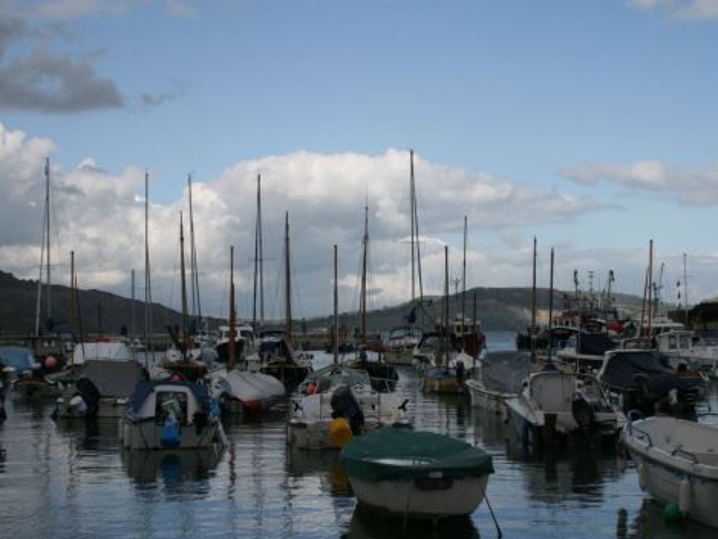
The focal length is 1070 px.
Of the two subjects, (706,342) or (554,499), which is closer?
(554,499)

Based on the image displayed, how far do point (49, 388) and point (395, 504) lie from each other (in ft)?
146

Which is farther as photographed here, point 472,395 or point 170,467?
point 472,395

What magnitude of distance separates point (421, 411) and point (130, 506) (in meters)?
24.6

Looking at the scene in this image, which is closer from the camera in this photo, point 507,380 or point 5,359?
point 507,380

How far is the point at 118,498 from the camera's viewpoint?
75.9ft

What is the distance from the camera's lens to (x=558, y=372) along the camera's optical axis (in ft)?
109

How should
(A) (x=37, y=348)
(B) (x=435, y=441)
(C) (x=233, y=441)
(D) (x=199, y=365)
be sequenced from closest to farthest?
(B) (x=435, y=441) → (C) (x=233, y=441) → (D) (x=199, y=365) → (A) (x=37, y=348)

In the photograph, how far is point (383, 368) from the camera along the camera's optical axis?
2225 inches

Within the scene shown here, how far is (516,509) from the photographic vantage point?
2165 cm

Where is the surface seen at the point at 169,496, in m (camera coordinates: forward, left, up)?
(23.31, 4.10, -4.92)

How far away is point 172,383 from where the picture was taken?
32.4m

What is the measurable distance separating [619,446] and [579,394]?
7.64 feet

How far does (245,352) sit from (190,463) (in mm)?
42968

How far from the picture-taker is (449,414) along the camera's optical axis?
1734 inches

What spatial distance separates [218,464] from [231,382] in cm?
1594

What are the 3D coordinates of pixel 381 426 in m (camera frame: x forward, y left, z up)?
(30.55, -0.66, -4.47)

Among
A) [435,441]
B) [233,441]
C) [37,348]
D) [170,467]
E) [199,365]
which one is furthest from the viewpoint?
[37,348]

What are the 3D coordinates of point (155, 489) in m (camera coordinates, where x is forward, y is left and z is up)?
(24.38, 4.60, -4.97)

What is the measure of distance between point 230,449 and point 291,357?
2772cm

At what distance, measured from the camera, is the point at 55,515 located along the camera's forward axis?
21242 mm

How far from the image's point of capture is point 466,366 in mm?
58045

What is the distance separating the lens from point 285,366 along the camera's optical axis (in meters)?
58.2
